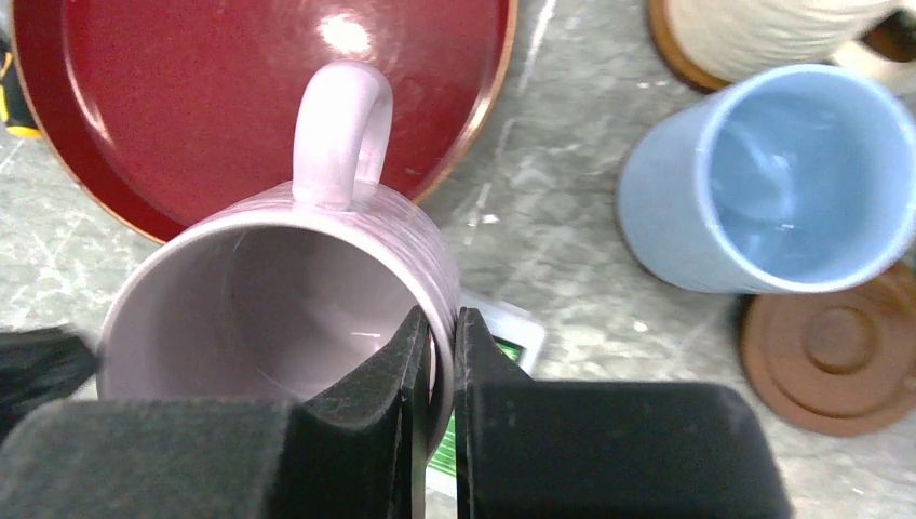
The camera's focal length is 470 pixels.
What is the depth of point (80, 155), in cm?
28.8
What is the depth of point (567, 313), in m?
0.29
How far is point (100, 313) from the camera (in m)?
0.31
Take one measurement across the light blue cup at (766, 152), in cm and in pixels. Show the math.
Physical size ≈ 8.7 cm
Edges: (766, 71), (766, 292)
Apparent size = 292 - 71 = 221 px
